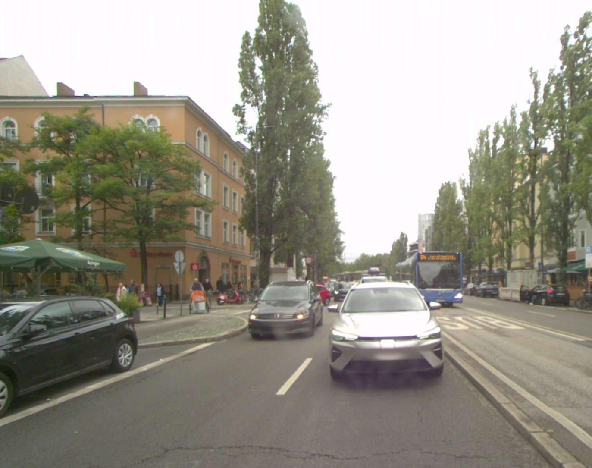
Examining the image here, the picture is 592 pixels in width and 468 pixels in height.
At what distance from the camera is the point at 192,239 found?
36370 millimetres

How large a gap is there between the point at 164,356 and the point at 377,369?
6.45 meters

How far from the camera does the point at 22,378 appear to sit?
18.3 ft

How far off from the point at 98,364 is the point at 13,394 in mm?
1540

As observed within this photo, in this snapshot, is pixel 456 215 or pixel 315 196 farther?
pixel 456 215

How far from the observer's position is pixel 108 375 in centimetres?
726

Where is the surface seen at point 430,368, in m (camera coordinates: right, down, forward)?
(1.88, 1.86, 5.09)

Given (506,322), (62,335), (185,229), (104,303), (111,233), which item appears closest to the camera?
(62,335)

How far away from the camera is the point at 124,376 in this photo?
7602 millimetres

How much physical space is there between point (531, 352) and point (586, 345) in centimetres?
188

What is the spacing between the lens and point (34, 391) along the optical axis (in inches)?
227

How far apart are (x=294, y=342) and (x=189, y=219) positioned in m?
26.9

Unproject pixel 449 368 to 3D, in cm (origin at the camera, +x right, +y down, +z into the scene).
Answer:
(284, 246, 667)

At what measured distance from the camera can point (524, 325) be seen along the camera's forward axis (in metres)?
11.5

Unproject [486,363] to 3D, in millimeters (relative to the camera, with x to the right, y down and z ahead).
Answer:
(3420, 2311, 6359)

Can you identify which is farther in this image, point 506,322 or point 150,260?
point 150,260

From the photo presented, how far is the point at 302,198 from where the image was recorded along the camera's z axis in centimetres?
3410

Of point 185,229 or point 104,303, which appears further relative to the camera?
point 185,229

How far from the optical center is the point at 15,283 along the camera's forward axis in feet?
132

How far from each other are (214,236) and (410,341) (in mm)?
36713

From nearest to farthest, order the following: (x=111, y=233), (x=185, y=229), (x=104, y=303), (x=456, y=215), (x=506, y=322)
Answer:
(x=506, y=322) → (x=104, y=303) → (x=111, y=233) → (x=185, y=229) → (x=456, y=215)

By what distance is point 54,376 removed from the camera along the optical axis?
6.02m

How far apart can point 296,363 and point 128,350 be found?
3.14 metres
